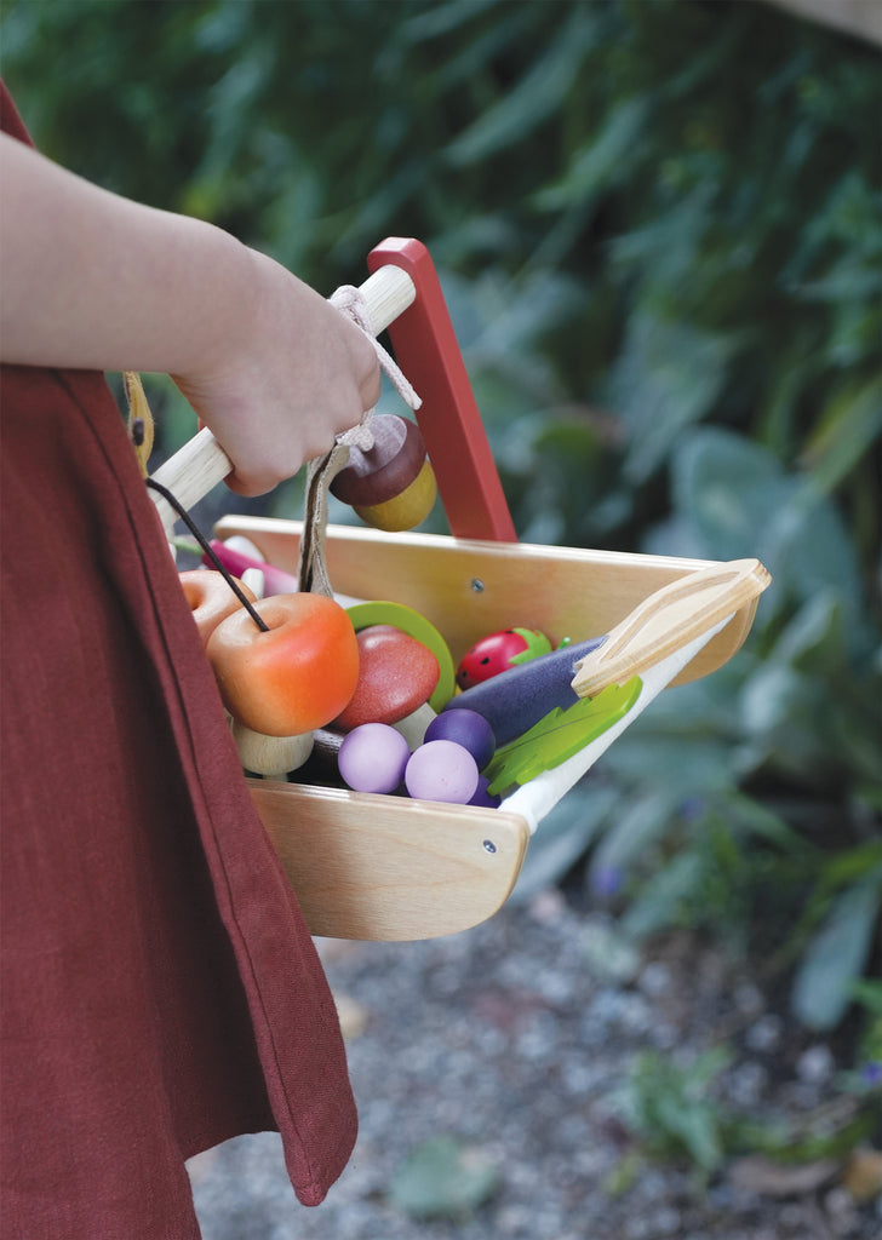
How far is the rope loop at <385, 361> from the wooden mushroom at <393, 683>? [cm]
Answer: The estimated distance from the wooden mushroom at <393, 683> to the rope loop at <385, 361> is 10.2 cm.
